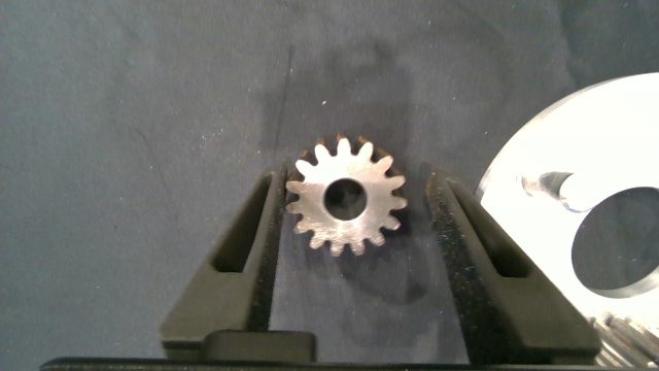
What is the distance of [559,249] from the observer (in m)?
0.141

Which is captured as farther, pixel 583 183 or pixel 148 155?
pixel 148 155

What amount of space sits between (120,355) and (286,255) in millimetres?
96

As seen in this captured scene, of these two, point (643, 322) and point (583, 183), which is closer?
point (583, 183)

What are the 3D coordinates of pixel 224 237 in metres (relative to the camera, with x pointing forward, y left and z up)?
(0.085, 0.027, -0.013)

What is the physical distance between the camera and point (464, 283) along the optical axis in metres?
0.087

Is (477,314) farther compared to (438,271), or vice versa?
(438,271)

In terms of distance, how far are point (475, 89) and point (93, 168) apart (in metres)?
0.159

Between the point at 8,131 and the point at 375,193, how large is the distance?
0.149 meters

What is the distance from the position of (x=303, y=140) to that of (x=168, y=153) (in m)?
0.055

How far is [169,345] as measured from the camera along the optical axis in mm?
63

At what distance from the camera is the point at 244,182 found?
139 mm

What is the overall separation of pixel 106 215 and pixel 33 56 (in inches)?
2.63

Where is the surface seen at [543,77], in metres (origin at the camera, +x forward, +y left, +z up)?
(0.132, -0.085, 0.043)

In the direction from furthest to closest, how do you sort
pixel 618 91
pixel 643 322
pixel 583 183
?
pixel 643 322 > pixel 618 91 > pixel 583 183

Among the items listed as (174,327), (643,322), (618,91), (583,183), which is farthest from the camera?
(643,322)

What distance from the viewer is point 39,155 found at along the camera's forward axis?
0.136 meters

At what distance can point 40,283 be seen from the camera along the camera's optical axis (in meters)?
0.149

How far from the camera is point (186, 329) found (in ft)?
0.212

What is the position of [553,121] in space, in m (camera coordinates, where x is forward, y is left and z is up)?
(0.129, -0.087, 0.025)

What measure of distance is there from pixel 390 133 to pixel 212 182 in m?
0.076

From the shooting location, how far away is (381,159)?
0.123m

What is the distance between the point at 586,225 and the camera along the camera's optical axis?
0.145 meters
